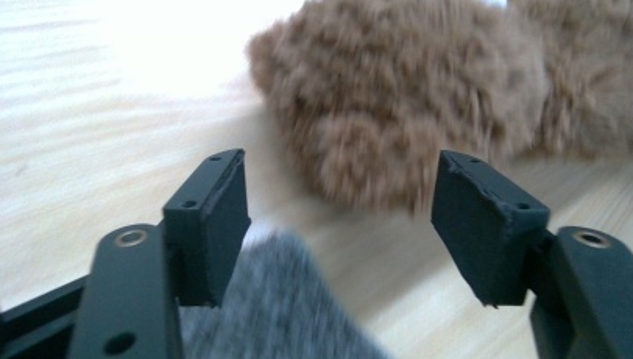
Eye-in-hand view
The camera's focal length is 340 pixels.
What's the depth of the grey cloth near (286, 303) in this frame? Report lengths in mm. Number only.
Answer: 149
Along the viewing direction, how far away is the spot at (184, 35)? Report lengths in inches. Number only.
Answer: 10.4
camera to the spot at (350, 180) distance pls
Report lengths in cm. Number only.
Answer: 17.2
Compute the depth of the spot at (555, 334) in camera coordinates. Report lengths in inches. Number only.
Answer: 2.5
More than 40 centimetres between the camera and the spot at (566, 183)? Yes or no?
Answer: No.
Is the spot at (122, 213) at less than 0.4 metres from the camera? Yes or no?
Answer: Yes.
